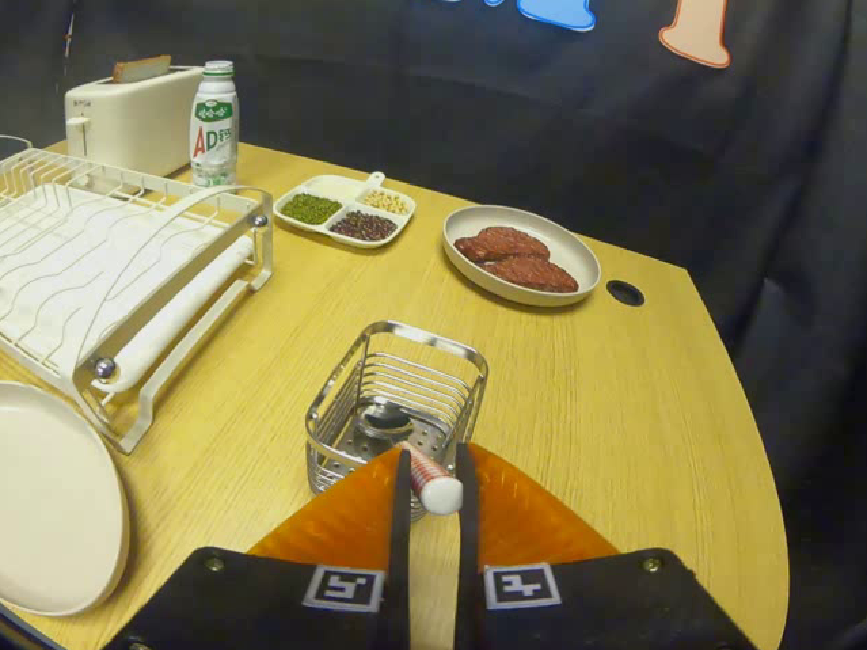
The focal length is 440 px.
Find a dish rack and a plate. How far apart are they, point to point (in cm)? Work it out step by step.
Dish rack: at (79, 251), depth ≈ 33.6 cm
Plate: at (470, 217), depth ≈ 56.9 cm
Offset across the image ≈ 40.4 cm
Depth offset = 56.9 - 33.6 = 23.3 cm
Straight-line distance = sqrt(offset across the image^2 + depth offset^2) = sqrt(40.4^2 + 23.3^2) = 46.6 cm
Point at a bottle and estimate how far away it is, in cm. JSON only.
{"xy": [217, 95], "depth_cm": 42.4}
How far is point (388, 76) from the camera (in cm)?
72.8
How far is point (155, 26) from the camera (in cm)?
67.0
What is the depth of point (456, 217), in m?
0.555
